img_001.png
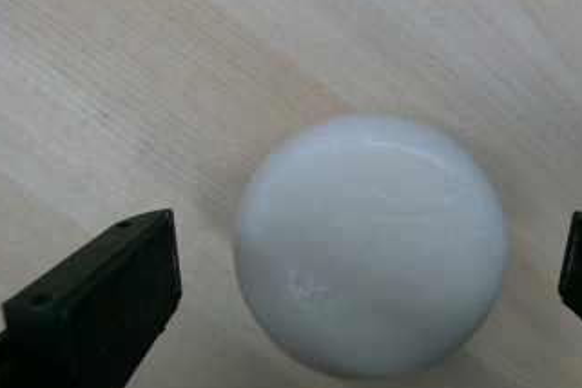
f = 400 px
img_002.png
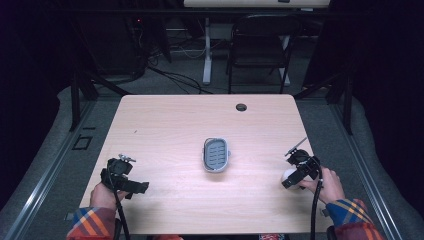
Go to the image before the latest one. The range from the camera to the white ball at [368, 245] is 9.5cm.
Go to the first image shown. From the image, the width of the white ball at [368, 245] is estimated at 6.9cm.
